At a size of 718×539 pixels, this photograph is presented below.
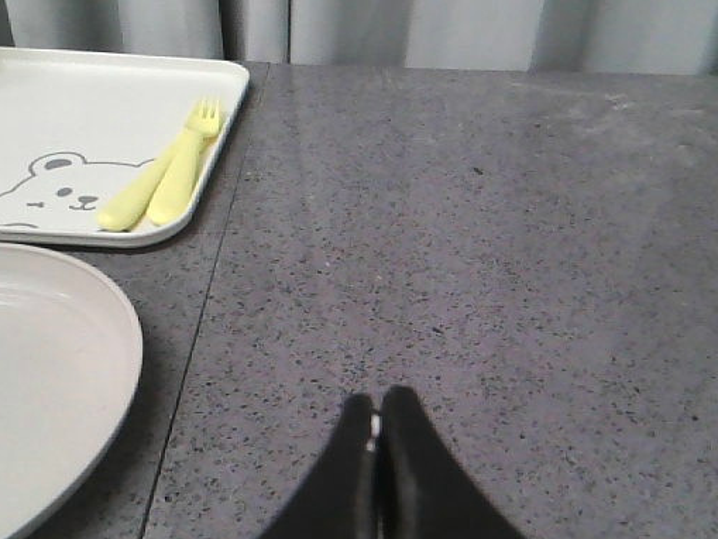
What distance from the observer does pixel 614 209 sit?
47.0 cm

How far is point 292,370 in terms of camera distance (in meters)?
0.341

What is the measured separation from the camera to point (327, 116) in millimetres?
569

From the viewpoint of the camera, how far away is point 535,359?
353 mm

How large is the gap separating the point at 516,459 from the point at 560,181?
25.6cm

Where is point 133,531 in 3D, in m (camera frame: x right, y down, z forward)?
(-0.086, 0.100, 0.272)

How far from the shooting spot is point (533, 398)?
0.331 meters

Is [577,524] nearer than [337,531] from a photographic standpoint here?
No

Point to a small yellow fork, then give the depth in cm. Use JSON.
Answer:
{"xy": [182, 162], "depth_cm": 46.6}

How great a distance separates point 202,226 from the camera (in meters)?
0.435

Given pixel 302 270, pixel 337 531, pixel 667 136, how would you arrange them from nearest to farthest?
pixel 337 531 < pixel 302 270 < pixel 667 136

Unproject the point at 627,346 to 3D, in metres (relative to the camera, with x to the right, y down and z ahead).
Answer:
(0.140, 0.040, 0.363)

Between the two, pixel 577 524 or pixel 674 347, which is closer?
pixel 577 524

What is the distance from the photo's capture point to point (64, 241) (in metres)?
0.409

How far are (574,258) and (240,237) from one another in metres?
0.205

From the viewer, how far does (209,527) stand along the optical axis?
0.899 ft

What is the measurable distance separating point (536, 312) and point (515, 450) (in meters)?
0.098

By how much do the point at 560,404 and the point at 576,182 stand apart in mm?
220
